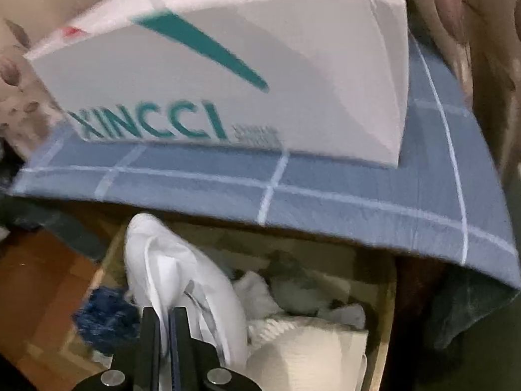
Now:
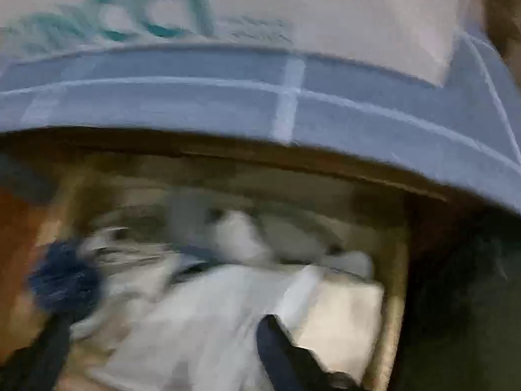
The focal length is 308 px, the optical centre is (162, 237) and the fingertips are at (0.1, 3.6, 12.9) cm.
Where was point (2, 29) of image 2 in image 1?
[68, 112]
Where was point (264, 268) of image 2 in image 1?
[271, 319]
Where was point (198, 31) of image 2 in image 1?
[214, 135]
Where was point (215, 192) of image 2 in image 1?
[236, 253]
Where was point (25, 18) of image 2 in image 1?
[87, 109]
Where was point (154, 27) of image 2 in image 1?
[183, 130]
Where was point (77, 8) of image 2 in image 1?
[127, 109]
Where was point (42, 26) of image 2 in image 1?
[99, 117]
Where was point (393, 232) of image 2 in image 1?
[386, 286]
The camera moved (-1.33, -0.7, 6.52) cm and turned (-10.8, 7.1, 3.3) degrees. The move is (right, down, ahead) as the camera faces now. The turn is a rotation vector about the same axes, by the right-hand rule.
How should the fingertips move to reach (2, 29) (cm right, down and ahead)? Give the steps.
Same point in image 1: (68, 112)
Lens distortion: too large to triangulate
Depth by eye ≈ 15.8 cm
Right of the camera ≈ -11.3 cm
Down from the camera ≈ -14.8 cm
From the fingertips = (right, down, depth) - fingertips = (-11.3, -14.8, 15.8) - (0.1, 3.6, 12.9) = (-11.4, -18.4, 2.9) cm
Would closing now pinch that exact spot? no
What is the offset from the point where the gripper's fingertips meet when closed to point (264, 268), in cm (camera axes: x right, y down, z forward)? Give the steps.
Same point in image 1: (271, 319)
Lens distortion: too large to triangulate
Depth by eye ≈ 26.0 cm
Right of the camera ≈ 9.0 cm
Down from the camera ≈ 2.7 cm
From the fingertips = (right, down, depth) - fingertips = (9.0, 2.7, 26.0) - (0.1, 3.6, 12.9) = (8.9, -0.9, 13.1) cm
Would closing now pinch that exact spot? no
